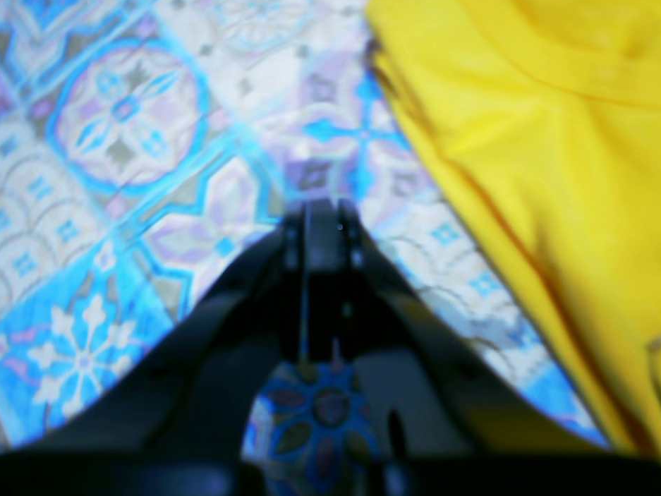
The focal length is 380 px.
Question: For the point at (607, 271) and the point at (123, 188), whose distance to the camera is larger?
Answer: The point at (123, 188)

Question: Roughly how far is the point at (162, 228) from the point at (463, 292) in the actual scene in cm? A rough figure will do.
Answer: Roughly 15 centimeters

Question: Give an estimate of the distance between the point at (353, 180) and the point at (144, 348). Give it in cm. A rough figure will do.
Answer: Roughly 13 centimeters

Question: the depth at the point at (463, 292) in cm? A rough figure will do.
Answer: Roughly 18 centimeters

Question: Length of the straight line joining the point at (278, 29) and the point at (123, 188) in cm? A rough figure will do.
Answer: Roughly 11 centimeters

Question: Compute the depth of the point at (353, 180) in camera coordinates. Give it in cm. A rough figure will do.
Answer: Roughly 19 centimeters

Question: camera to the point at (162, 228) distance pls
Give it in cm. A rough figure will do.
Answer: Roughly 19 centimeters

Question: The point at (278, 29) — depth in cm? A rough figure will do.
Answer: Roughly 20 centimeters

